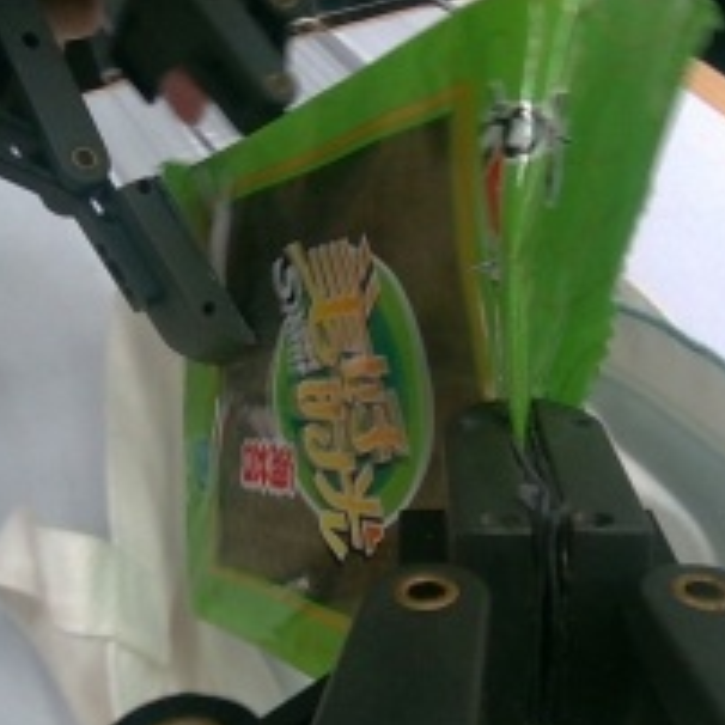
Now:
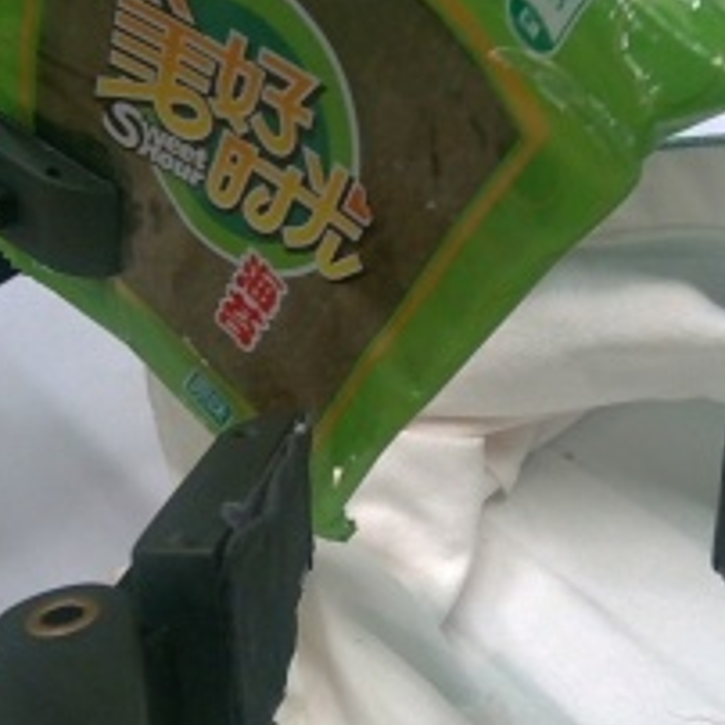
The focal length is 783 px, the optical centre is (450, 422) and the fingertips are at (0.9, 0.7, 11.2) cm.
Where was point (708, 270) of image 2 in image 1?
[623, 409]
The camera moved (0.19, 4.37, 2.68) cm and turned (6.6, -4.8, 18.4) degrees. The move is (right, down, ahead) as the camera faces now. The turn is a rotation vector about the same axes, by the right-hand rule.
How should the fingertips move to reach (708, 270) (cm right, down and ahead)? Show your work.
Same point in image 1: (623, 409)
Lens distortion: small
Corrected for the turn = (623, 409) rotated by (-6.6, 4.8, -18.4) degrees = (693, 433)
Disparity in y = 433 − 270 = 163 px
Pixels from centre = 433 − 422 = 11 px
Depth = (focal length × move down − pixels from centre × move ahead) / disparity = (783 × 4.37 − 11 × 2.68) / 163 = (3421.71 − 29.48) / 163 = 3392.23 / 163 = 20.8 cm
Right of the camera = (x − centre x) × depth / focal length = (708 − 450) × 20.8 / 783 = 6.9 cm
Down from the camera = (y − centre y) × depth / focal length = (270 − 422) × 20.8 / 783 = -4.0 cm
Offset = (right, down, depth) − fingertips = (6.9, -4.0, 20.8) − (0.9, 0.7, 11.2) = (6.0, -4.7, 9.6) cm
Is that point where the fingertips would close? no
